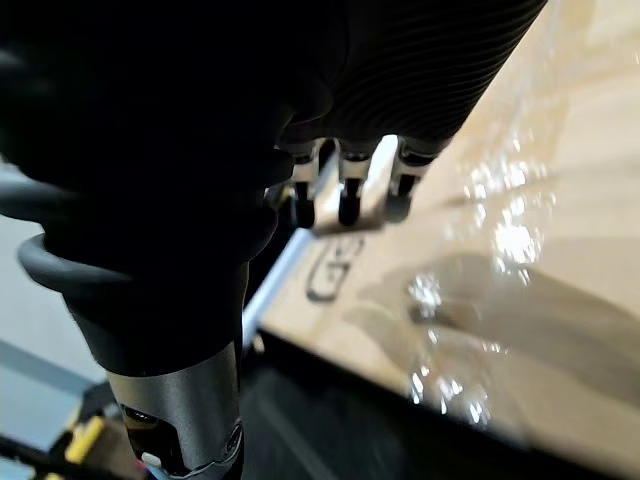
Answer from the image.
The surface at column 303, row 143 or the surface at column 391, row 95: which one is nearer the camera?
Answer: The surface at column 391, row 95
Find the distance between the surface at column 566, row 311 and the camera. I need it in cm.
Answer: Approximately 9.1 cm
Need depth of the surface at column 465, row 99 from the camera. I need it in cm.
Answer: Approximately 7.7 cm
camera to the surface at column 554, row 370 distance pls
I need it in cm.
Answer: Approximately 8.5 cm
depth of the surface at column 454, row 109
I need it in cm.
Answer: Approximately 8.0 cm
